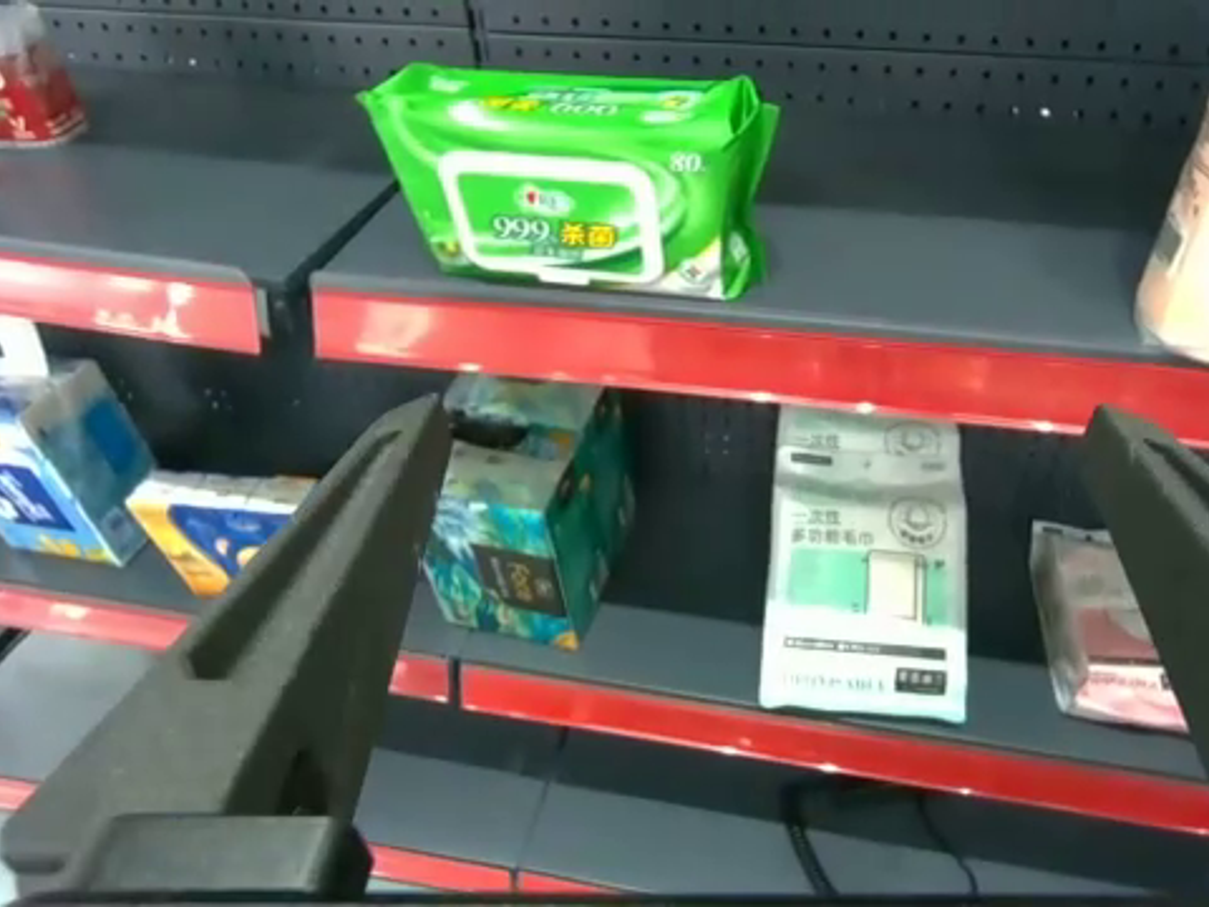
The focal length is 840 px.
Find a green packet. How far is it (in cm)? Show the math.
Position in the image: (578, 177)
Opposite edges: (395, 172), (755, 189)
Apparent size = √((755 - 395)² + (189 - 172)²) = 360 px
Physical size ≈ 17.8 cm
Depth = focal length · physical size / apparent size = 840 · 17.8 / 360 = 41.5 cm
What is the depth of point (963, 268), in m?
0.473
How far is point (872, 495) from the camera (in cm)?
71.3
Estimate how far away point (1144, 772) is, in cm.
65.3
